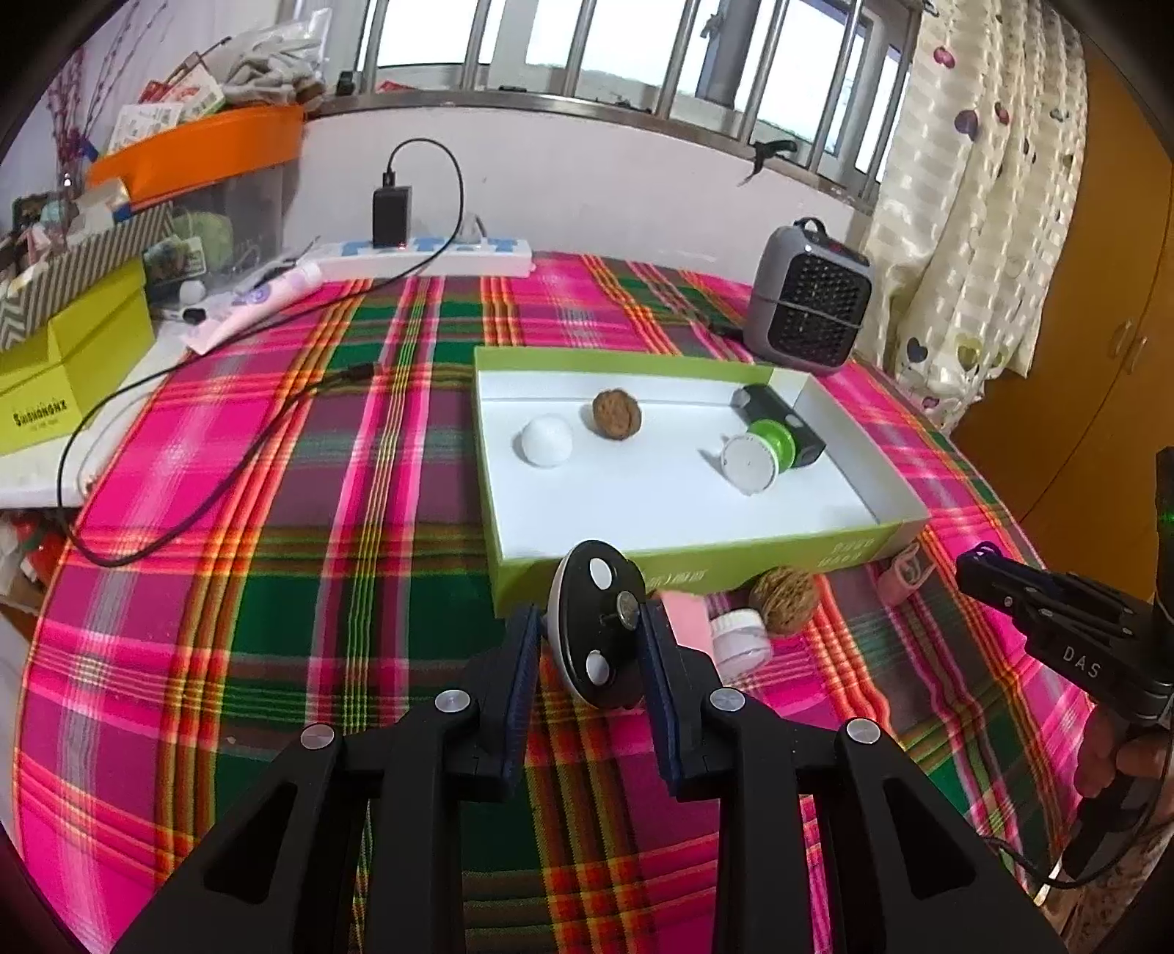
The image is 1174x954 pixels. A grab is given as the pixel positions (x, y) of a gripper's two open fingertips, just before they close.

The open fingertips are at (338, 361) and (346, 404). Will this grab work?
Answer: Yes

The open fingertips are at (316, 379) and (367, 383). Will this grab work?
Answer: No

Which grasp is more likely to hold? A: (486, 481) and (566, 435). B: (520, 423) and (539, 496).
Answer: B

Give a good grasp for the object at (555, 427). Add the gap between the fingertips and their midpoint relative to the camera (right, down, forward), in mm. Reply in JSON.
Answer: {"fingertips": [[504, 455], [583, 457]], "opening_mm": 40, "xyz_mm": [-21, -21, 224]}

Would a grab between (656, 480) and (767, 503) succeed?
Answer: No

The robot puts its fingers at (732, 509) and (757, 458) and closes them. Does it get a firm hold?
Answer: Yes

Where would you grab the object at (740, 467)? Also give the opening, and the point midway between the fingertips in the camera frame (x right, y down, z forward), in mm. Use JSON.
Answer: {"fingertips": [[688, 465], [790, 488]], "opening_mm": 64, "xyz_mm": [85, -12, 238]}

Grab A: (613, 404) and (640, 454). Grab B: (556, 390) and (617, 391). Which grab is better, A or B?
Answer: A

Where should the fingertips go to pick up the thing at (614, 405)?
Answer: [[580, 429], [645, 426]]

